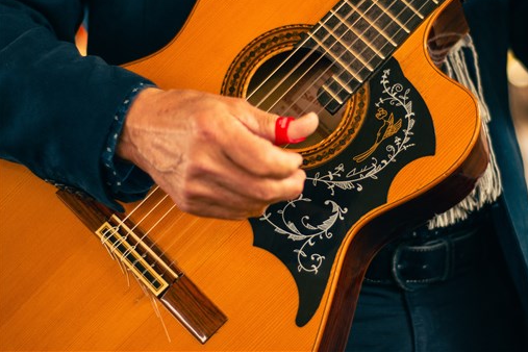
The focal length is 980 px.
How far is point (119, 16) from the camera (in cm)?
91.7
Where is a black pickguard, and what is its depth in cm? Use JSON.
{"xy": [346, 187], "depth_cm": 82.4}
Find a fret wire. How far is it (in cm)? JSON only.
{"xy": [357, 33], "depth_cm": 84.3}
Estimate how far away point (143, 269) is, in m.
0.815
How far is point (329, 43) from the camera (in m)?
0.842
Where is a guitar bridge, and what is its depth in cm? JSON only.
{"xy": [149, 266], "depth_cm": 81.1}
